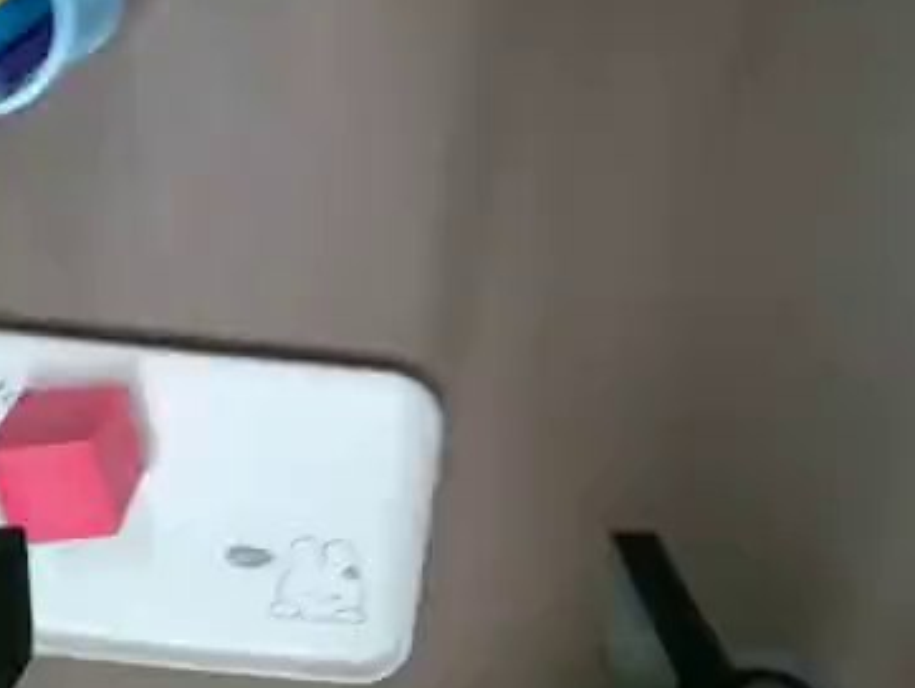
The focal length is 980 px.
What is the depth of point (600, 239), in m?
0.522
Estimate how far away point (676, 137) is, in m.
0.502
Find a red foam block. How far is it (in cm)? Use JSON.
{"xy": [61, 461], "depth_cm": 50.4}
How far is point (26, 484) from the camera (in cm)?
50.8
